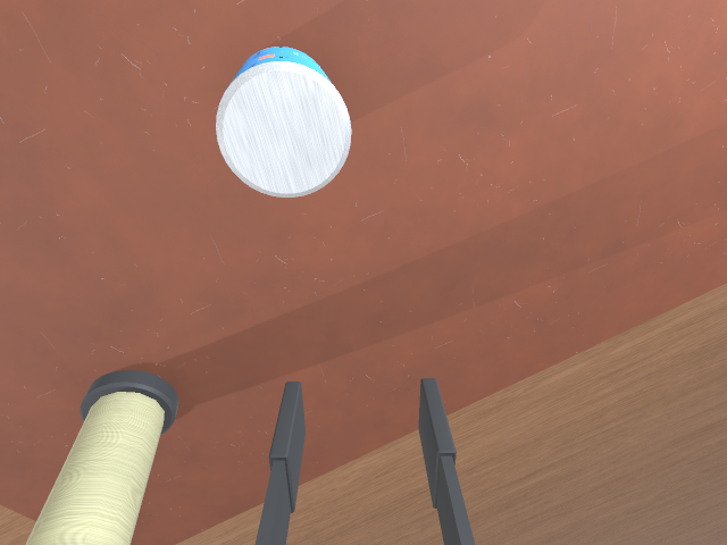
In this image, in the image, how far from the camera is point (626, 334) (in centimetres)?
169.7

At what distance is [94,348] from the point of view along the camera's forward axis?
41.3 cm

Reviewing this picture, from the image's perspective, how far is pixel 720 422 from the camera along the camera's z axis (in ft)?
7.14

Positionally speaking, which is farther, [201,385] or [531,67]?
[201,385]

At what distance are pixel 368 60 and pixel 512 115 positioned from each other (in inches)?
5.21

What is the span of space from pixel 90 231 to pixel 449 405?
44.0 centimetres

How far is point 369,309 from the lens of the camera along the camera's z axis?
0.44 metres

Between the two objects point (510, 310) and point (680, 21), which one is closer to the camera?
point (680, 21)

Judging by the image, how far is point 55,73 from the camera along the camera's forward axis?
292 mm

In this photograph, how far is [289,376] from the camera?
1.557ft

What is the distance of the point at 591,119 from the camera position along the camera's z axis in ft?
1.23

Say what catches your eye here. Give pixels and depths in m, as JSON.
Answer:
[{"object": "can", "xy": [283, 124], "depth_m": 0.230}]

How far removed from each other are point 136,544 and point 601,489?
8.256ft

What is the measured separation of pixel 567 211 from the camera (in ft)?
1.39

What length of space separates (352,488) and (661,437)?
158.1 cm

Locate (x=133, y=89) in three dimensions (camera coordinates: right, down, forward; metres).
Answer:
(-0.165, -0.132, 0.305)

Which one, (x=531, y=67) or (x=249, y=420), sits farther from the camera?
(x=249, y=420)

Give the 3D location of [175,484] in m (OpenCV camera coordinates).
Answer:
(-0.238, 0.268, 0.538)
